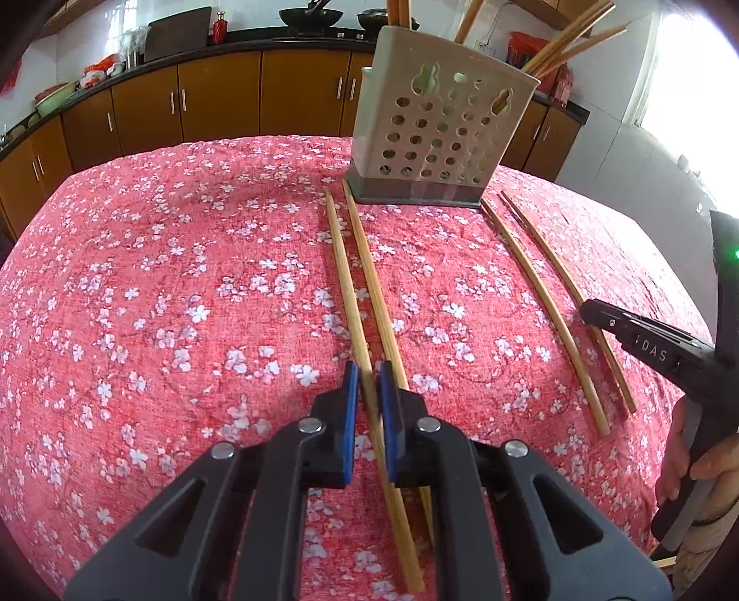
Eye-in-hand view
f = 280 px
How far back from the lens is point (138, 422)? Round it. 4 inches
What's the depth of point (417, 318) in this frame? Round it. 6 inches
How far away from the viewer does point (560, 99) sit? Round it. 45 inches
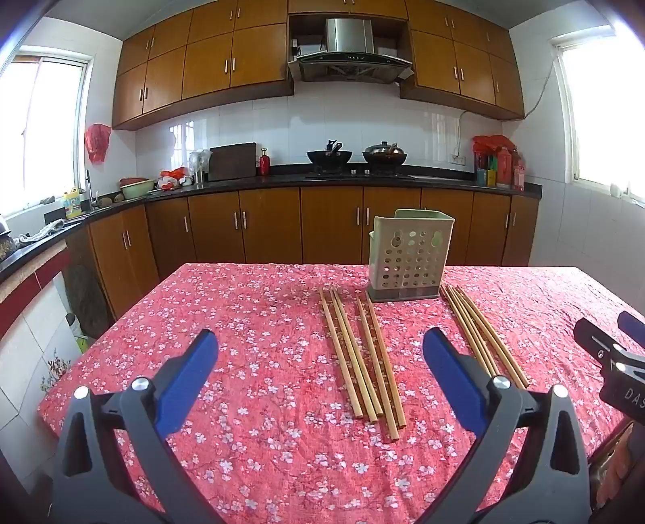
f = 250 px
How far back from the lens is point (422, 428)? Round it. 7 inches
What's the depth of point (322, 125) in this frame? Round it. 70 inches
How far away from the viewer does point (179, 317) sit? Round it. 14 inches
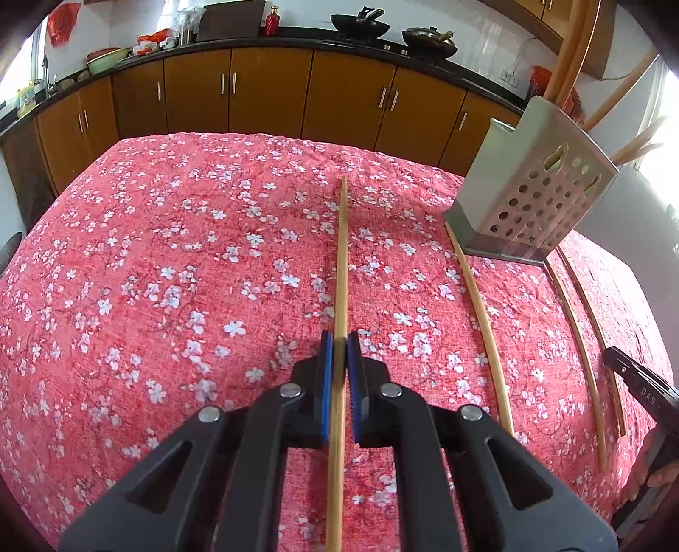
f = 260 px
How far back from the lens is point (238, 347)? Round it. 5 inches
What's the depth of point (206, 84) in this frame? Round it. 34 inches
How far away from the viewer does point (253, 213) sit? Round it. 7 inches
